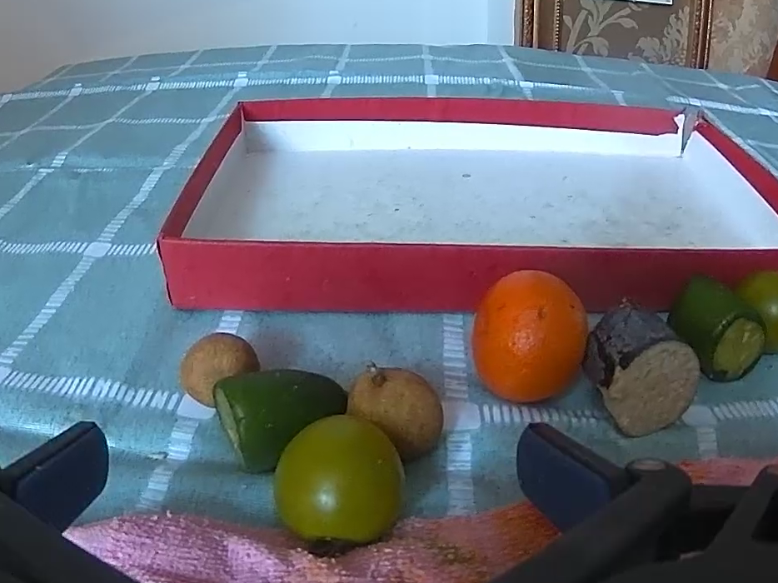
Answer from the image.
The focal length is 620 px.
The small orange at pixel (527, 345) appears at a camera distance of 0.18 m.
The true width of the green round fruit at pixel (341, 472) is 0.03 m.
